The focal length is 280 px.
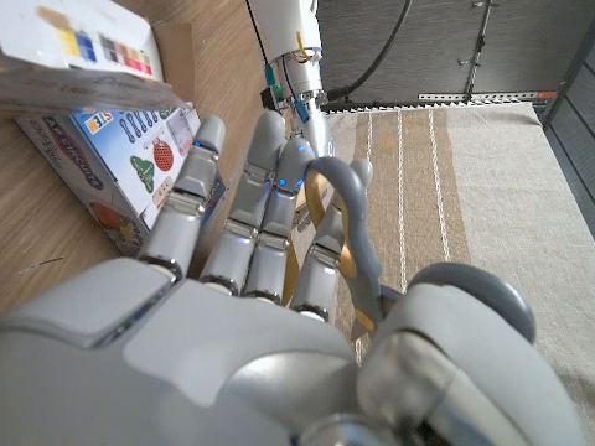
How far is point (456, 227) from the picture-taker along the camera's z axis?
733 millimetres

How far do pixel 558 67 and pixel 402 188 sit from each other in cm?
170.0

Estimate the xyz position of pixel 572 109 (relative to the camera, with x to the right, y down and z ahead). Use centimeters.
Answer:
(171.6, -65.3, 170.0)

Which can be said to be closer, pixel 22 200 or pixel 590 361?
pixel 22 200

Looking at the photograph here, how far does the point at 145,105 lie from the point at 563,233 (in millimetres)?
899

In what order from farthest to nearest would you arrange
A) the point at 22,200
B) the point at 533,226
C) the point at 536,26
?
1. the point at 536,26
2. the point at 533,226
3. the point at 22,200

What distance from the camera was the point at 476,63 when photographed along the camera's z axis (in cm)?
173.1

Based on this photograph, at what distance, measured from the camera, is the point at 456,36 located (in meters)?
1.66

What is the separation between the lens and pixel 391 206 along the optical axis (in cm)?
82.1

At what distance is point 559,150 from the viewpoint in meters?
1.80

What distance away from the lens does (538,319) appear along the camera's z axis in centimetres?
56.4

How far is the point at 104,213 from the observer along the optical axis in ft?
1.00

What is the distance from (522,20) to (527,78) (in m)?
0.33

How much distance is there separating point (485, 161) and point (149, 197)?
92.4 cm

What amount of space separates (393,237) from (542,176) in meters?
0.46

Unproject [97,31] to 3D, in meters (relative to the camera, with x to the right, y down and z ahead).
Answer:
(-0.097, -0.085, 0.138)

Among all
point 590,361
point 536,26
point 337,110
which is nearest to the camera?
point 590,361

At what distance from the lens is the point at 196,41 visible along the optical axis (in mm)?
481

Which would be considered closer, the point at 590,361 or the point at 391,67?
the point at 590,361

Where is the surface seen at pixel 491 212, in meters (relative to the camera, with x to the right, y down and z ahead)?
(0.527, -0.026, 0.737)

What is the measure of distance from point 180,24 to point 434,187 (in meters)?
0.81

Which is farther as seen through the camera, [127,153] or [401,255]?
[401,255]

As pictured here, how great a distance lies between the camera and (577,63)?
164.0 cm
